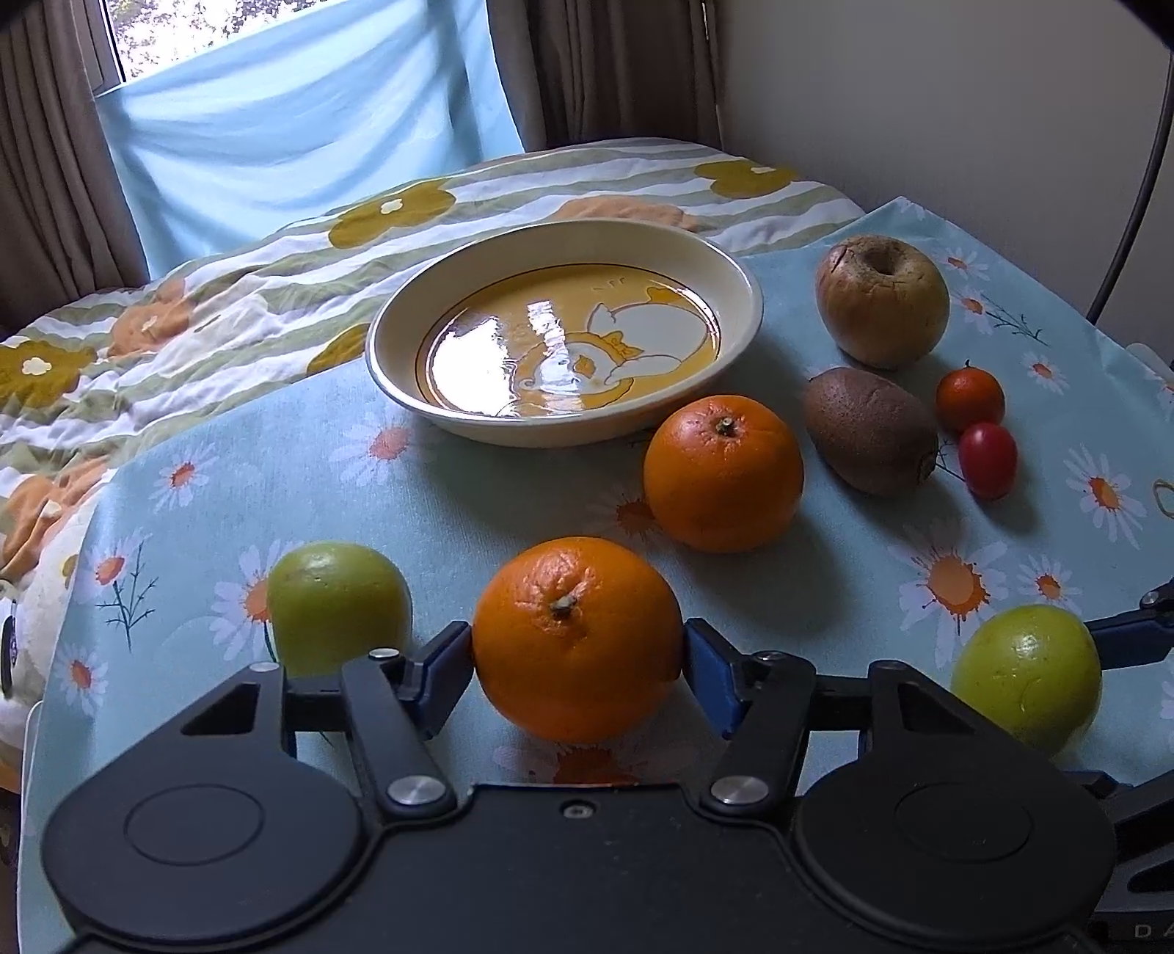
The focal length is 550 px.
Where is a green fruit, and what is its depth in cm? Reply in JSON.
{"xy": [340, 601], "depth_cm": 15.3}
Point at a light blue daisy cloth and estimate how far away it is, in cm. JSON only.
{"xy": [189, 528], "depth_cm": 23.8}
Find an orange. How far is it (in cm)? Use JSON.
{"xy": [577, 627], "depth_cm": 12.8}
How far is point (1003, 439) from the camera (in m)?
0.18
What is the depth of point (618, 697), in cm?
12.7
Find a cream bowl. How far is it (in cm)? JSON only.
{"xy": [698, 266], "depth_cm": 28.7}
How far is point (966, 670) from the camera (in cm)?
12.9
